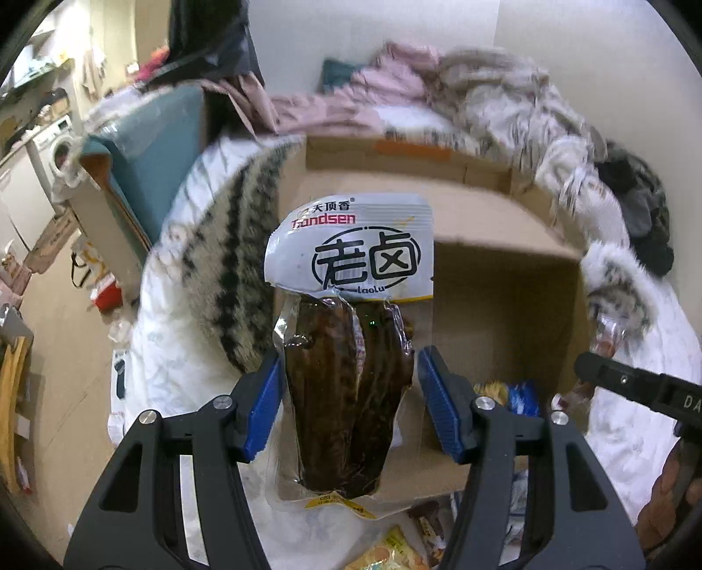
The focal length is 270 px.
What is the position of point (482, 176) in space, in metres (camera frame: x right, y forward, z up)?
(0.180, 0.324, 0.146)

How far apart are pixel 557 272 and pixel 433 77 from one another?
1310mm

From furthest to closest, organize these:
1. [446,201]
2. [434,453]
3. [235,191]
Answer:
1. [235,191]
2. [446,201]
3. [434,453]

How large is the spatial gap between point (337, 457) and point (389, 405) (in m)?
0.029

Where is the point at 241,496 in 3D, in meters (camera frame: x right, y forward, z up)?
(-0.025, 0.042, -0.048)

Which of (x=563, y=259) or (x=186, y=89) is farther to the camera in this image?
(x=186, y=89)

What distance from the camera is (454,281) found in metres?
0.277

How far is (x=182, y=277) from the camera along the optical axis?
24.7 centimetres

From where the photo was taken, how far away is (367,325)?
0.319 ft

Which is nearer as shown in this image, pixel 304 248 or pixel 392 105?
pixel 304 248

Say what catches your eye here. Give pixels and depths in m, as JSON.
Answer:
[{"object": "bed", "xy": [154, 351], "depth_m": 0.258}, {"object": "box", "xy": [505, 307], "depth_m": 0.286}, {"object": "meat pack", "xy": [347, 382], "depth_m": 0.091}]

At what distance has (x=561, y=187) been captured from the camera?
1.404 ft

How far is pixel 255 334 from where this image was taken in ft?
0.718

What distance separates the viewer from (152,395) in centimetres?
22.0

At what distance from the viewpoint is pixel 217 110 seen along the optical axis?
593 millimetres

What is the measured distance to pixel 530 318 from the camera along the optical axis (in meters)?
0.277

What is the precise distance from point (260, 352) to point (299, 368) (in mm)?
141

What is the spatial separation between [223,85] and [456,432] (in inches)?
33.44
